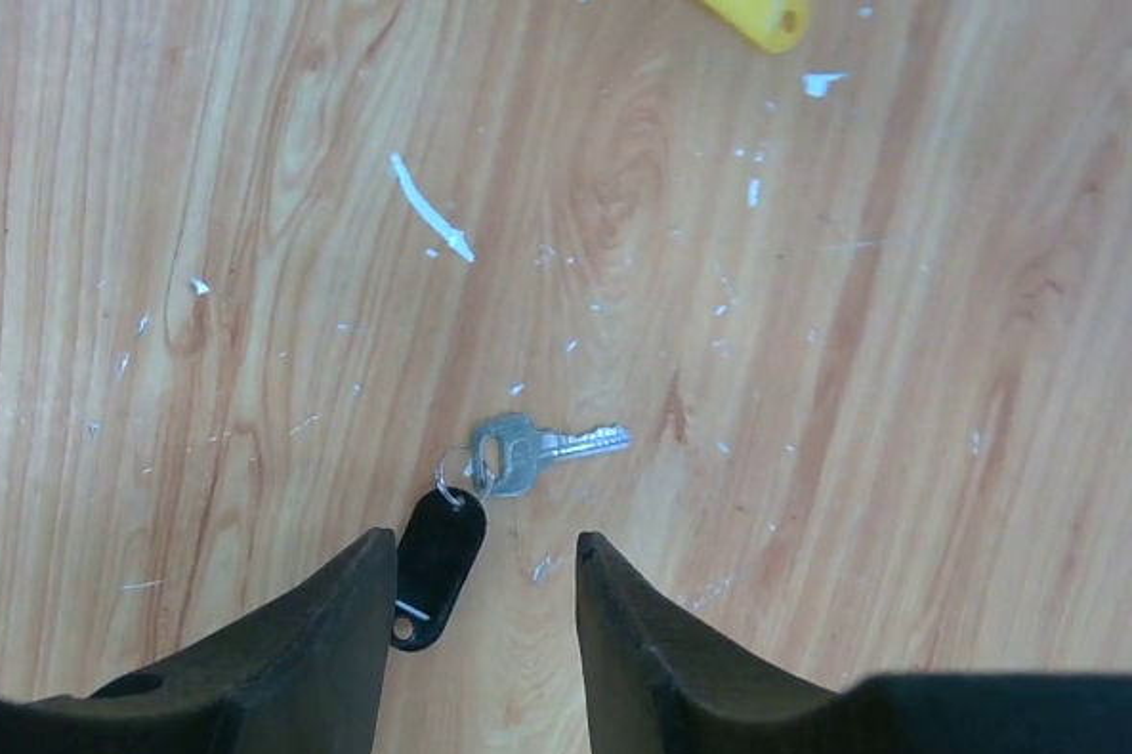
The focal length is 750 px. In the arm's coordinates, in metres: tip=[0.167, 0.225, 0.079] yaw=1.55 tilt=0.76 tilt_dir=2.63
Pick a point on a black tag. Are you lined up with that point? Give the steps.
Black tag: at (438, 548)
Where the gripper would land if it went straight down: (393, 474)
Gap right in the picture ≈ 0.010 m
Gap up in the picture ≈ -0.021 m
Picture right, in the arm's axes = (cos(yaw), sin(yaw)) = (cos(1.55), sin(1.55)) = (0.021, 1.000)
Picture up, in the arm's axes = (-sin(yaw), cos(yaw)) = (-1.000, 0.021)
Move = gap right · picture right + gap up · picture up = 0.010 · (0.021, 1.000) + (-0.021) · (-1.000, 0.021) = (0.021, 0.010) m
Goal = tip + move = (0.167, 0.225) + (0.021, 0.010) = (0.188, 0.235) m
Distance to move = √(0.021² + 0.010²) = 0.023 m
Lined up (within 0.02 m)? 0.023 ≥ 0.02, so no
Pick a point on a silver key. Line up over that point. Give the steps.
Silver key: at (531, 449)
Where the gripper would land if it went straight down: (393, 474)
Gap right in the picture ≈ 0.043 m
Gap up in the picture ≈ 0.004 m
Picture right, in the arm's axes = (cos(yaw), sin(yaw)) = (cos(1.55), sin(1.55)) = (0.021, 1.000)
Picture up, in the arm's axes = (-sin(yaw), cos(yaw)) = (-1.000, 0.021)
Move = gap right · picture right + gap up · picture up = 0.043 · (0.021, 1.000) + 0.004 · (-1.000, 0.021) = (-0.003, 0.043) m
Goal = tip + move = (0.167, 0.225) + (-0.003, 0.043) = (0.164, 0.268) m
Distance to move = √((-0.003)² + 0.043²) = 0.043 m
Already lined up (within 0.02 m)? 0.043 ≥ 0.02, so no
